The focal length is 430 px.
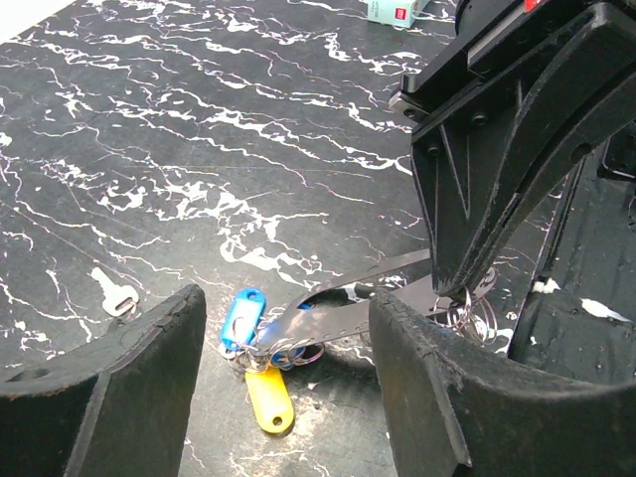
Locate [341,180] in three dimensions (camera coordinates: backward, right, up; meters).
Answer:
(-0.377, 0.020, 0.050)

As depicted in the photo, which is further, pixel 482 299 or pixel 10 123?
pixel 10 123

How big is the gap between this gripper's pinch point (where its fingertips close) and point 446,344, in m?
0.068

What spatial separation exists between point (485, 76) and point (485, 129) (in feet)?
0.078

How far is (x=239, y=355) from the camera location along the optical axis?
26.7 cm

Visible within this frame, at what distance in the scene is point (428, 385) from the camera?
0.277 ft

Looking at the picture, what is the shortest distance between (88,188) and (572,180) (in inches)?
16.67

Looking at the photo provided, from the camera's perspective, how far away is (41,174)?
39.8 cm

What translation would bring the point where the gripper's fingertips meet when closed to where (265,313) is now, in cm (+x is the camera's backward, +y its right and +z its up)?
(-15.2, -2.6, -3.4)

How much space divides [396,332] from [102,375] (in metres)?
0.069

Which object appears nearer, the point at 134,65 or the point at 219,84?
the point at 219,84

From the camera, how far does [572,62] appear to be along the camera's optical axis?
0.500 feet

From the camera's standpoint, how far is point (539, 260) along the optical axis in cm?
32.2

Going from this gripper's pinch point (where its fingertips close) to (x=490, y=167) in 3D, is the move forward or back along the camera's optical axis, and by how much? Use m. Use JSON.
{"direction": "forward", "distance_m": 0.040}

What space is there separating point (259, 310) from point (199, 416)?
76 mm

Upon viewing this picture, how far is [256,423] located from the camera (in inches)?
10.09

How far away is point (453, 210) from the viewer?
8.03 inches

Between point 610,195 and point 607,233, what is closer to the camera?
point 607,233

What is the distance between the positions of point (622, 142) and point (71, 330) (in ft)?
1.538

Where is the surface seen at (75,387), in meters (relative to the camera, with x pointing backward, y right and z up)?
(-0.060, -0.036, -0.022)

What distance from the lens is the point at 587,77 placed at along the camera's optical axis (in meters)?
0.156

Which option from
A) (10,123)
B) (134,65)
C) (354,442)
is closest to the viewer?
(354,442)

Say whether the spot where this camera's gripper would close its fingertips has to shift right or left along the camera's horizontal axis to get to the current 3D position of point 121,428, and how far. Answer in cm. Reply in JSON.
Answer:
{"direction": "left", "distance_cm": 2.4}

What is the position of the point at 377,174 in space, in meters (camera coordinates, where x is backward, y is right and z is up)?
(-0.379, 0.051, 0.056)

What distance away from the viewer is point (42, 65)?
1.705ft

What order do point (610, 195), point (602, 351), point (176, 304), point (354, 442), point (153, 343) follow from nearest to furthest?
point (153, 343) → point (176, 304) → point (354, 442) → point (602, 351) → point (610, 195)

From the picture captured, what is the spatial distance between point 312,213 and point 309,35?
28.7 centimetres
